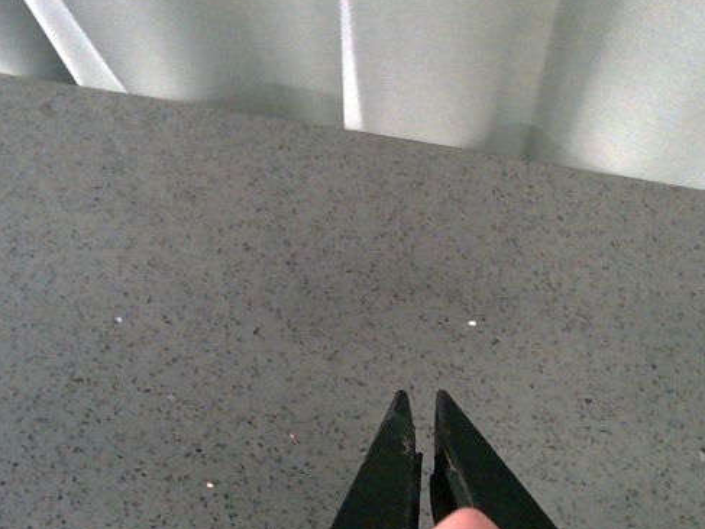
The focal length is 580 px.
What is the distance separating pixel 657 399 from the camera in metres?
0.277

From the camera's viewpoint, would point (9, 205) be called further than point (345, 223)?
Yes

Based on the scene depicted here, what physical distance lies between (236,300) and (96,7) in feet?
0.633

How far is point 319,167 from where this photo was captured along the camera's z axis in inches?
14.33

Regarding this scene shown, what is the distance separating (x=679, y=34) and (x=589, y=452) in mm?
198

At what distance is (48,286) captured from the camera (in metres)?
0.336

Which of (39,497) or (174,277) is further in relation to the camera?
(174,277)

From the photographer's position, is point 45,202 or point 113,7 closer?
point 113,7

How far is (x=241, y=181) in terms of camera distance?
1.192 ft

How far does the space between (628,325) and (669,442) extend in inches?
2.39

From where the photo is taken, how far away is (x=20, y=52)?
1.384ft

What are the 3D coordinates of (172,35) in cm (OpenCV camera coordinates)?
(-11.3, -14.4, 36.5)

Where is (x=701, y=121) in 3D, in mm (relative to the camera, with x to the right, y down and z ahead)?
(179, -74, 293)

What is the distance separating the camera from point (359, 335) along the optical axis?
1.002 ft

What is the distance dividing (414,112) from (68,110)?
9.61 inches

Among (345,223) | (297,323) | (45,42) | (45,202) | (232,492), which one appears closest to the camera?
(232,492)

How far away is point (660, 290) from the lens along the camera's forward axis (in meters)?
0.305

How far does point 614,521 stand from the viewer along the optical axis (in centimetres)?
25.1

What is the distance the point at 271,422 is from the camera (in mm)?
285

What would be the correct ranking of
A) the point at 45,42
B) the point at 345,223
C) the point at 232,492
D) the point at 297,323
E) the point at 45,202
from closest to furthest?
the point at 232,492, the point at 297,323, the point at 345,223, the point at 45,202, the point at 45,42

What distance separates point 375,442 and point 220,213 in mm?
287

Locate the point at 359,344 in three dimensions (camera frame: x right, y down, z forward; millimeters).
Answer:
(4, 42, 303)

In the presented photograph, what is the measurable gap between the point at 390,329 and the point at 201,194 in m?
0.148
